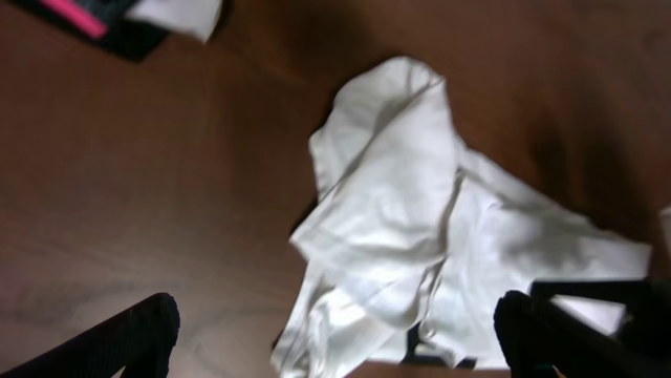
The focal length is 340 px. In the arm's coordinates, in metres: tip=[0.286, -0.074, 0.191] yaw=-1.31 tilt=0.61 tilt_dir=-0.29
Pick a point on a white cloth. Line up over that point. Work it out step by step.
White cloth: pixel (427, 235)
Spot straight below the gripper: (253, 241)
Offset right in the image: about 0.155 m
Offset up in the image: about 0.004 m
Image right, in the arm's axes = (cos(yaw), sin(yaw)) = (cos(-1.31), sin(-1.31)) = (0.258, -0.966)
Image up, in the arm's axes = (-sin(yaw), cos(yaw)) = (0.966, 0.258)
Move = offset right * image right + offset up * image up = 0.155 * (0.258, -0.966) + 0.004 * (0.966, 0.258) = (0.044, -0.149) m
Target = tip + move = (0.286, -0.074) + (0.044, -0.149) = (0.330, -0.223) m
Distance to move = sqrt(0.044^2 + (-0.149)^2) = 0.155 m
Lined up already (within 0.02 m)? 0.155 >= 0.02, so no
